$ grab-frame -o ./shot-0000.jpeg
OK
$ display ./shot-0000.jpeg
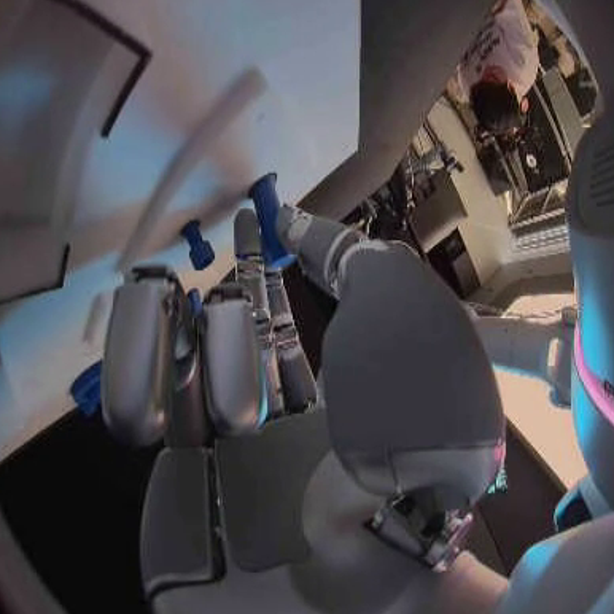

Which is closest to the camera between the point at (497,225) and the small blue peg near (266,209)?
the small blue peg near (266,209)
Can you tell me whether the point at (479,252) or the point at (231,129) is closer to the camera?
the point at (231,129)
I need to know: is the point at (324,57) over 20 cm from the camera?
no
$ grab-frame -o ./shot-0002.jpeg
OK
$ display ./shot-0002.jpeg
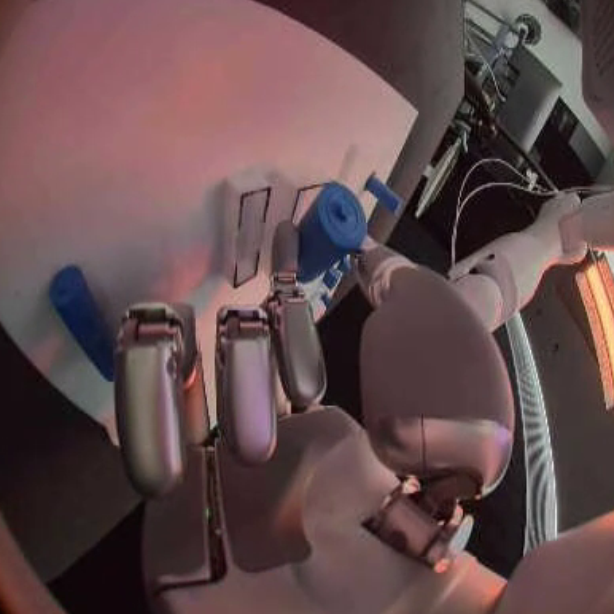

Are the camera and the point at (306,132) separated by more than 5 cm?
yes
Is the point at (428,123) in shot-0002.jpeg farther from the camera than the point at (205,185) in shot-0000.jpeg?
yes
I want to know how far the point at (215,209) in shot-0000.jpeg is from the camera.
11.4 cm
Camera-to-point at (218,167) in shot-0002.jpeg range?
8.6 cm
